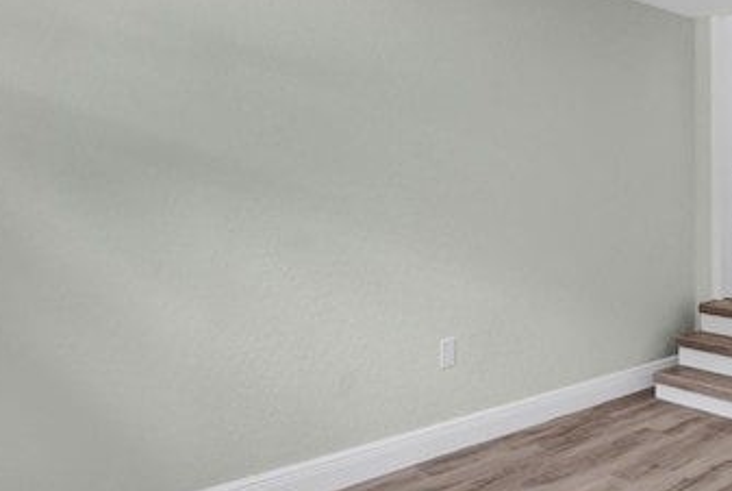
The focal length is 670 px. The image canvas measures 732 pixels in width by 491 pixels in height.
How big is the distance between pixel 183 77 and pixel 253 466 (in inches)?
55.5

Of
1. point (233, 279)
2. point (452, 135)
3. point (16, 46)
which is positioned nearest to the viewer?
point (16, 46)

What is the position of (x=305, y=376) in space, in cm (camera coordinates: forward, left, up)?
(266, 22, -49)

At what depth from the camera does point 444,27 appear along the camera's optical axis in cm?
294

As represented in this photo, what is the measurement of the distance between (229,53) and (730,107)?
344 centimetres

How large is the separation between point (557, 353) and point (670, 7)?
2231 millimetres

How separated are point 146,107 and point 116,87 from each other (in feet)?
0.35

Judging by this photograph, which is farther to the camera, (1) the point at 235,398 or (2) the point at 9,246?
(1) the point at 235,398

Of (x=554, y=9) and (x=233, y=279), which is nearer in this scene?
(x=233, y=279)

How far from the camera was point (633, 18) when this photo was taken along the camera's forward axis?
12.2 ft

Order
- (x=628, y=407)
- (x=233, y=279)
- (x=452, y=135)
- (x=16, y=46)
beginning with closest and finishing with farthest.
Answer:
(x=16, y=46) → (x=233, y=279) → (x=452, y=135) → (x=628, y=407)

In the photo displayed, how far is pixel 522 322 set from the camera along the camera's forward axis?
3.32 m

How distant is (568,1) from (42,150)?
260 centimetres

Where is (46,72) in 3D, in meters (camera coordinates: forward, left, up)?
(2.14, 0.95, 0.53)

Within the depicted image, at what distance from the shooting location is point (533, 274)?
11.0ft

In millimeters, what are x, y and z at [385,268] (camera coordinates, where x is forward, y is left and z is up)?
(2836, -94, -90)

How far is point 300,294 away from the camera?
263cm

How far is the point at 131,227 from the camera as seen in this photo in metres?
2.30

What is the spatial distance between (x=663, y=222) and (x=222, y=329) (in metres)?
2.78

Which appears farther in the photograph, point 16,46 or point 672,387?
point 672,387

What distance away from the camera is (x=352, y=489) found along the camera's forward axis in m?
2.79

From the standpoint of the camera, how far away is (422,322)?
2963mm

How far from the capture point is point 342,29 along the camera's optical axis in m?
2.65
